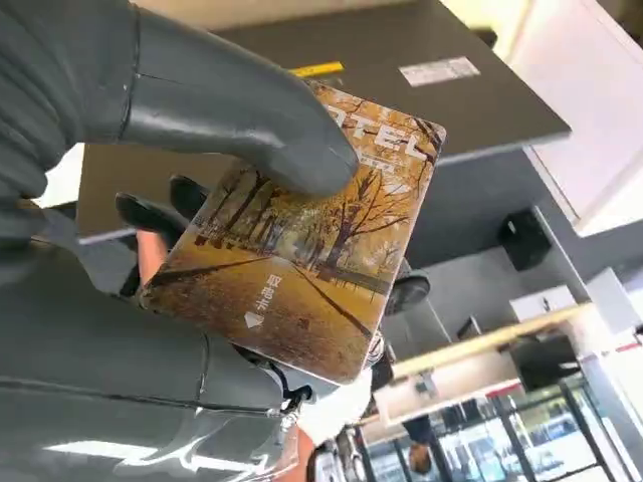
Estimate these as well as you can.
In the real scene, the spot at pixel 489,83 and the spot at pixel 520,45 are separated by 27.0 centimeters, point to point.
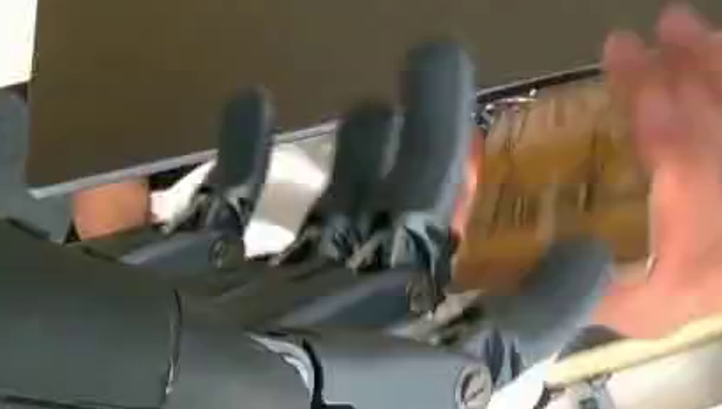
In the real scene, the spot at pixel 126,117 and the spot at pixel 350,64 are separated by 8.5 centimeters, point to point.
